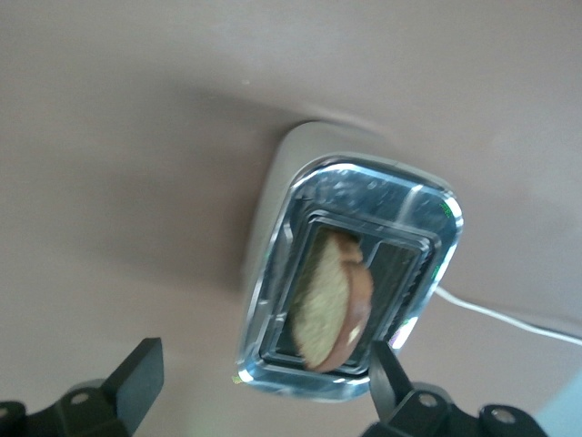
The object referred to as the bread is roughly 11.1 centimeters long.
